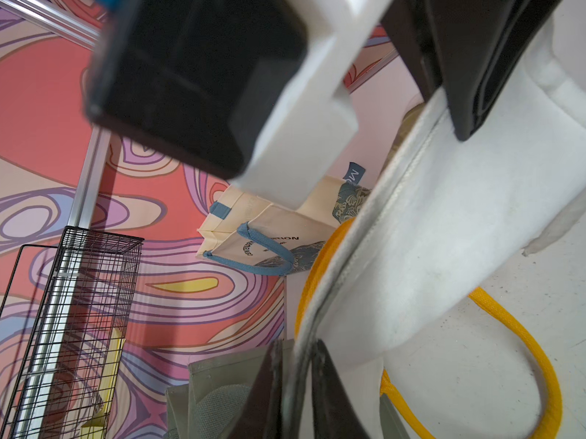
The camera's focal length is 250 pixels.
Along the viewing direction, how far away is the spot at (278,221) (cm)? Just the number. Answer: 38.3
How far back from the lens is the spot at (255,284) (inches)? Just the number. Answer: 26.4
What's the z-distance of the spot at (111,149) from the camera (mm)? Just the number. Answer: 528
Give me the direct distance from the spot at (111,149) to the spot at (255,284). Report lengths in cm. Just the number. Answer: 44.3
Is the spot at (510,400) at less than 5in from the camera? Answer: No.
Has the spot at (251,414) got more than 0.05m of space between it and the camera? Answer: Yes.
